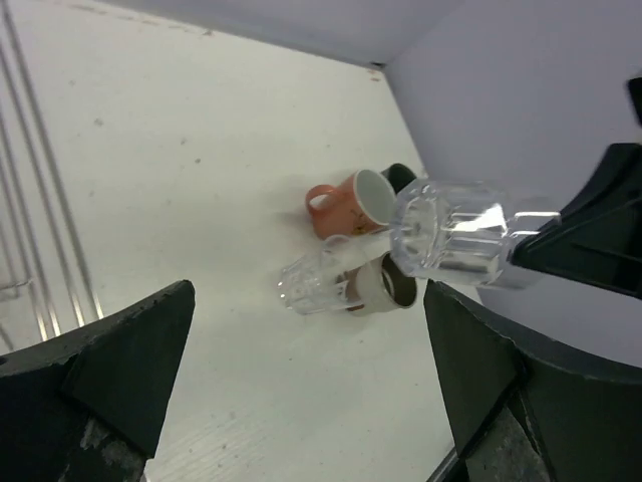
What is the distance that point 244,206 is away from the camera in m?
0.488

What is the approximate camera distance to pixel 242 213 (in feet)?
1.586

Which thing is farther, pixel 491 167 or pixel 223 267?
pixel 491 167

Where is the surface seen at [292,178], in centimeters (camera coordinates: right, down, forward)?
(-5.0, -9.5, 56.3)

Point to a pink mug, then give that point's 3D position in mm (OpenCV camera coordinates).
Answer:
[350, 201], at (28, -52, 482)

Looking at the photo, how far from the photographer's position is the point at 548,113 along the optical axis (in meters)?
0.724

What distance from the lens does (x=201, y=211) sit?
44.6cm

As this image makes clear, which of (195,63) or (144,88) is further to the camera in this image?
(195,63)

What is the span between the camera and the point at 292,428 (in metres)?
0.428

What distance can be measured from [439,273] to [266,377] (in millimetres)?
257

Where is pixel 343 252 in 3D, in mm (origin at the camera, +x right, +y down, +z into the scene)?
(24, 12, 581)

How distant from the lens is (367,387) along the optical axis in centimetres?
52.2

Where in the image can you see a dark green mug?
(401, 177)

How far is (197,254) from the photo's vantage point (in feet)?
1.392

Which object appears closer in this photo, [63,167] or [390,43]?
[63,167]

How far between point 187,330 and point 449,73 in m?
0.853

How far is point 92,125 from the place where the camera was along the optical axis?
0.395 metres

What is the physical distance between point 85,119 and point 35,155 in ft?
0.209

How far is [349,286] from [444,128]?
19.84 inches
